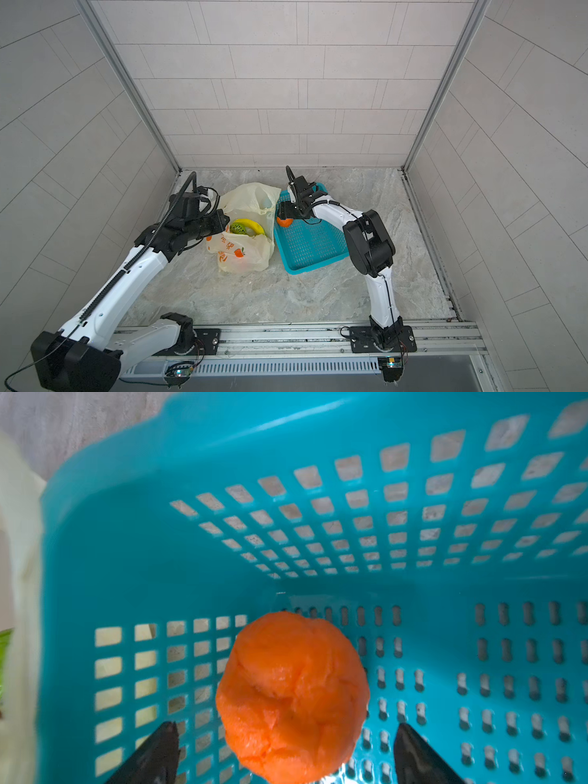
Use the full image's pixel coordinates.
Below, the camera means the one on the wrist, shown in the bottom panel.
open gripper how much for the orange fruit seen at x=292, y=697 in cm? Just the number. Answer: 6.4
Which is nearer in depth, the orange fruit seen at x=292, y=697 or the teal basket seen at x=249, y=453? Answer: teal basket
